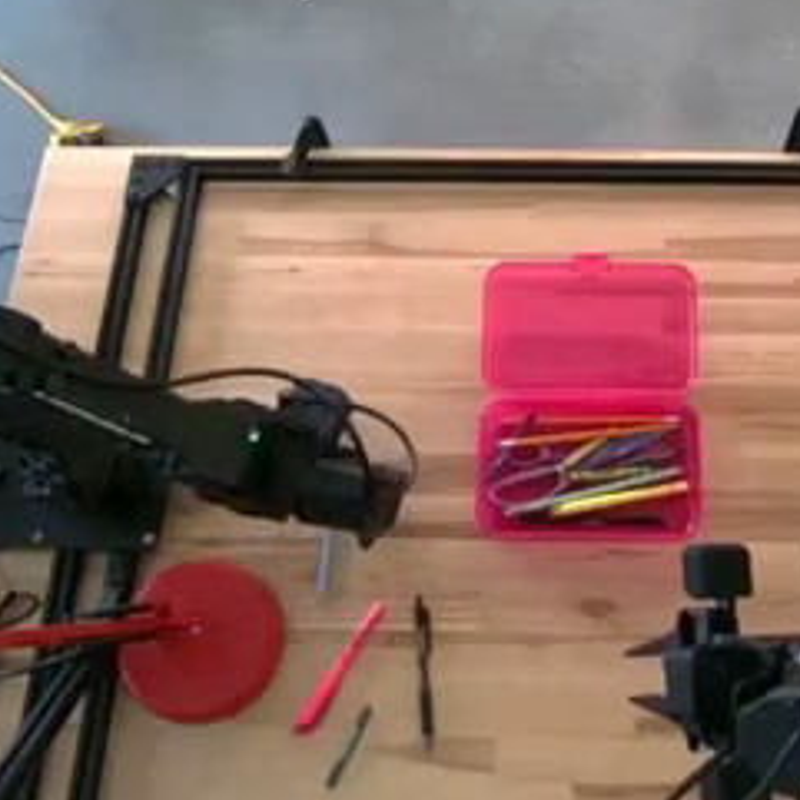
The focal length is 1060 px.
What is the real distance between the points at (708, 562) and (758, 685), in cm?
8.9
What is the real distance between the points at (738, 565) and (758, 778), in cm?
14.4
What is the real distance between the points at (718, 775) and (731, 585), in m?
0.126
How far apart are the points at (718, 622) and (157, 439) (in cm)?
42.5
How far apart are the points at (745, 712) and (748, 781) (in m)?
0.067
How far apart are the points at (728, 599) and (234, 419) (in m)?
0.391
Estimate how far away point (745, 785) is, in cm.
71.6
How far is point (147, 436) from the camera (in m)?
0.762
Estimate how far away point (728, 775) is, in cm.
71.1
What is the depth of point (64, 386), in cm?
71.5
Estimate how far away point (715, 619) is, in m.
0.752
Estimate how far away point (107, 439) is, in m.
0.925
